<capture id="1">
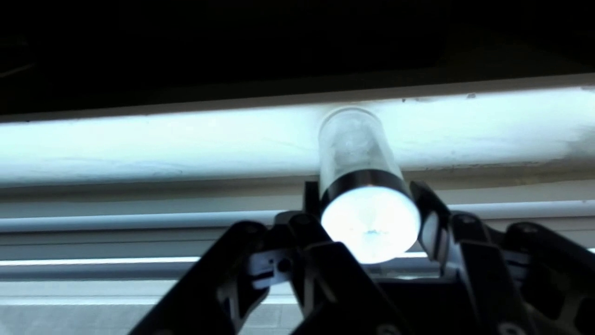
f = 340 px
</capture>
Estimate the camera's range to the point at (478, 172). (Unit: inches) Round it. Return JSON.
{"value_in": 9}

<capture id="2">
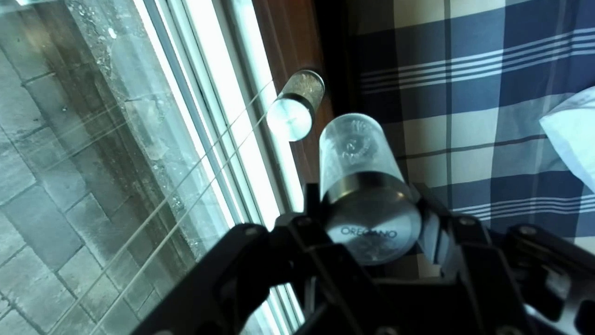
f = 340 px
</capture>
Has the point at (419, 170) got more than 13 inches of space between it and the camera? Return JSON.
{"value": true}

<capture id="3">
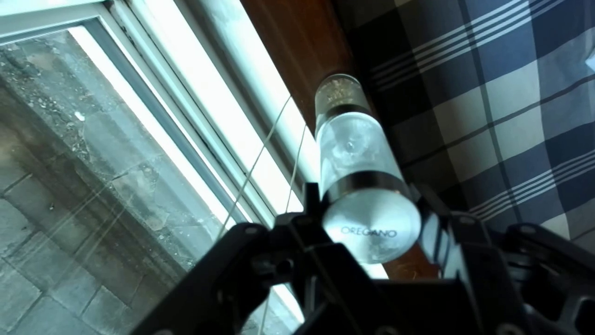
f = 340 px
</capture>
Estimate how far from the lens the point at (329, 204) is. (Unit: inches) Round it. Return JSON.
{"value_in": 6}

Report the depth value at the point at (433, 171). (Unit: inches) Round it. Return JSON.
{"value_in": 23}

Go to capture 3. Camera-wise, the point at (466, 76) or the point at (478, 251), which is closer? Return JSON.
{"value": "point at (478, 251)"}

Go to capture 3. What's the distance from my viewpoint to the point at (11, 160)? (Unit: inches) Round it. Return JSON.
{"value_in": 54}

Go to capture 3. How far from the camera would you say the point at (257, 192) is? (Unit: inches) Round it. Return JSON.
{"value_in": 16}

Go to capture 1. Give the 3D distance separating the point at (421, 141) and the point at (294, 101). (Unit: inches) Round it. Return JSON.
{"value_in": 3}

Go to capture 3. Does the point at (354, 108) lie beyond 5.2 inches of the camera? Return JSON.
{"value": true}

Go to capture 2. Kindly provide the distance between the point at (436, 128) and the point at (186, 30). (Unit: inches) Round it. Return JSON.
{"value_in": 18}

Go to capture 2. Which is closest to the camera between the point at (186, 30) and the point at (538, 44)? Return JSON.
{"value": "point at (186, 30)"}

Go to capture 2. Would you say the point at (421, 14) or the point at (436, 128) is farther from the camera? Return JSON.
{"value": "point at (436, 128)"}

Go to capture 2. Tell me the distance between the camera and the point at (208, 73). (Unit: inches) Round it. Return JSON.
{"value_in": 18}

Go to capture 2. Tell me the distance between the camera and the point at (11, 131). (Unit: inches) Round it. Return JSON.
{"value_in": 53}

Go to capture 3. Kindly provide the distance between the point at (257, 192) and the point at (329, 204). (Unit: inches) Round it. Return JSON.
{"value_in": 10}

